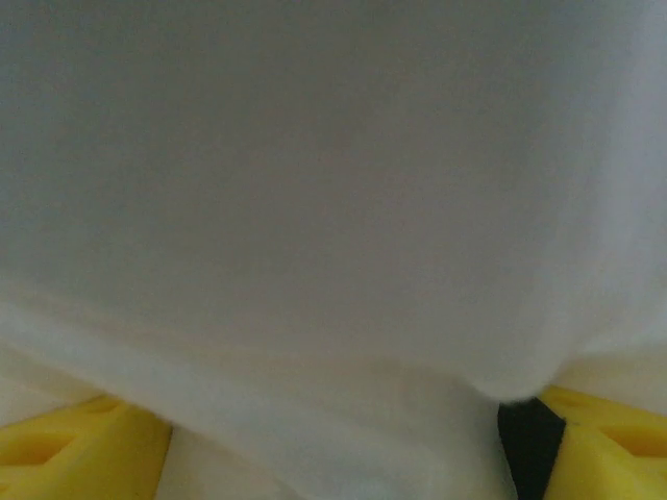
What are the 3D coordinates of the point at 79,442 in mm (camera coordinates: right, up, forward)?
(-41, -31, 67)

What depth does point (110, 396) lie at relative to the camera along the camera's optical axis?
0.08m

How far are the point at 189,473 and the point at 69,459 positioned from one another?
0.108ft

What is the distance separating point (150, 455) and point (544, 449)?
78 mm

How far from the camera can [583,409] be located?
0.245 feet

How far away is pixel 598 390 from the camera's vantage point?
9.1cm

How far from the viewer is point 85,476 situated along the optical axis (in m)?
0.06

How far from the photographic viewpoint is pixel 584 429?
0.07 meters

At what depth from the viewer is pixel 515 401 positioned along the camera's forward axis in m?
0.09

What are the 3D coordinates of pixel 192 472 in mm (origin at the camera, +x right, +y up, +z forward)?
(-30, -49, 89)

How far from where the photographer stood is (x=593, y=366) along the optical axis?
0.303 feet

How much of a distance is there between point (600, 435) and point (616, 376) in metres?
0.03

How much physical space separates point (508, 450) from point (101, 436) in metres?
0.08

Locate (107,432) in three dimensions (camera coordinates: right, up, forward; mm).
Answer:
(-39, -32, 71)

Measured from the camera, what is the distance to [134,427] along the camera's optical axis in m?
0.08

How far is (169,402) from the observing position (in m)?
0.08
